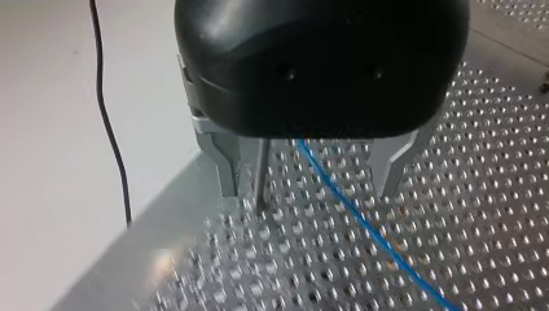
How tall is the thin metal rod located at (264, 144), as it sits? 3.5 inches
